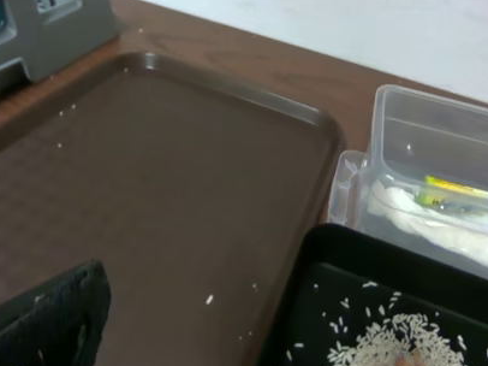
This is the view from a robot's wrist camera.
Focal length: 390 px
Q1. From the jaws, how far left or right is the brown serving tray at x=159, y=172? Measure in millimetres. A rough figure will do. Return JSON. Use signs: + is right.
A1. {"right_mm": -130}

